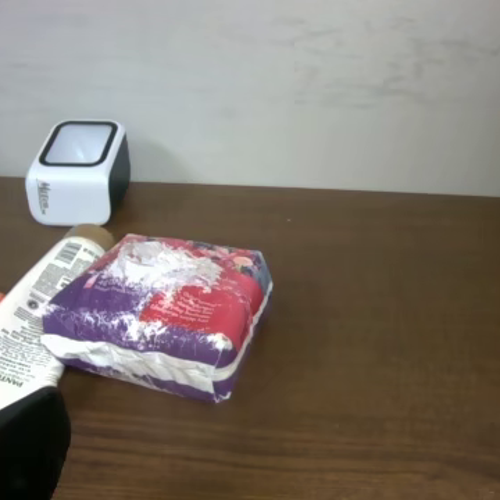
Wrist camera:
Question: Suppose a cable pulls the tan cap at column 89, row 231 and the white tube at column 3, row 365 toward the lens at the same speed. Does the white tube at column 3, row 365 arrive first?
Answer: yes

Question: If each object's y is its pixel distance from the top edge of the image, which is farther from zero, the tan cap at column 89, row 231 or the white tube at column 3, row 365?
Answer: the white tube

Question: Using a depth slice that isolates whichever of the white tube at column 3, row 365 and the tan cap at column 89, row 231 is nearer, would the slice exclude the tan cap at column 89, row 231?
Answer: yes

Question: If the robot turned its wrist camera as little as possible so that the tan cap at column 89, row 231 ended up dead centre, would it turn left or right?
Answer: left

